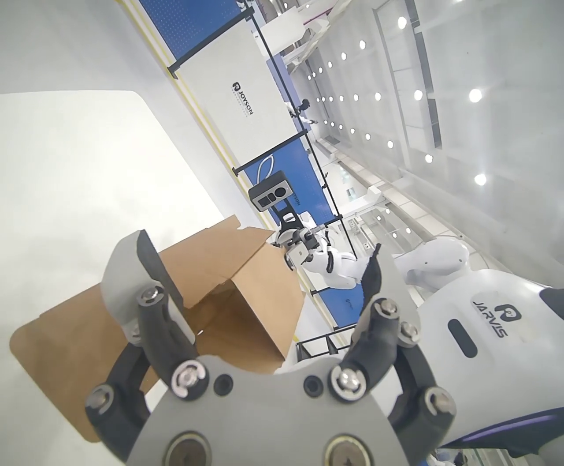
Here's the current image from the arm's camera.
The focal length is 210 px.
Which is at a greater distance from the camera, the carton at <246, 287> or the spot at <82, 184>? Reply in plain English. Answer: The spot at <82, 184> is further away.
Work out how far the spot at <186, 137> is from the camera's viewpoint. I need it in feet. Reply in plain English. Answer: The depth is 7.3 feet.
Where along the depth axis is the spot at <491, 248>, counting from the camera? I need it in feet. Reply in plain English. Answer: I'd estimate 14.1 feet.
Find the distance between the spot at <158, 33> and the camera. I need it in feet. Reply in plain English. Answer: Maybe 7.4 feet.
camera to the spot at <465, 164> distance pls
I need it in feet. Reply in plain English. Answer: The spot at <465, 164> sits about 14.1 feet away.
